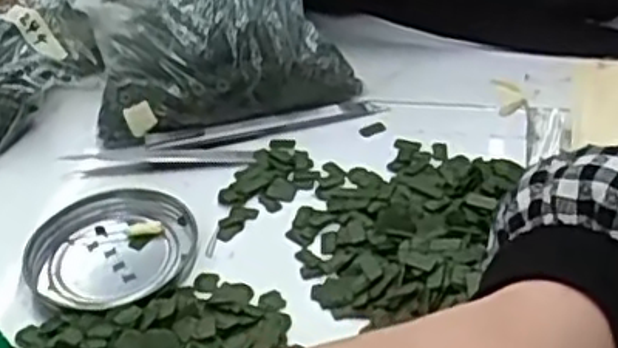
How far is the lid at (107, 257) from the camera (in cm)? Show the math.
Opposite edges: (21, 272), (197, 227)
True size parallel to the image plane ≈ 8.6 cm
Size in pixels = √((197 − 21)² + (272 − 227)²) = 182 px
Focal length ≈ 870 px
Distance = focal length × true size ÷ size in pixels = 870 × 8.6 ÷ 182 = 41.1 cm
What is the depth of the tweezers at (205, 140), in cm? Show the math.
Opposite edges: (67, 161), (381, 107)
True size parallel to the image plane ≈ 17.4 cm
Size in pixels = √((381 − 67)² + (161 − 107)²) = 319 px
Distance = focal length × true size ÷ size in pixels = 870 × 17.4 ÷ 319 = 47.5 cm
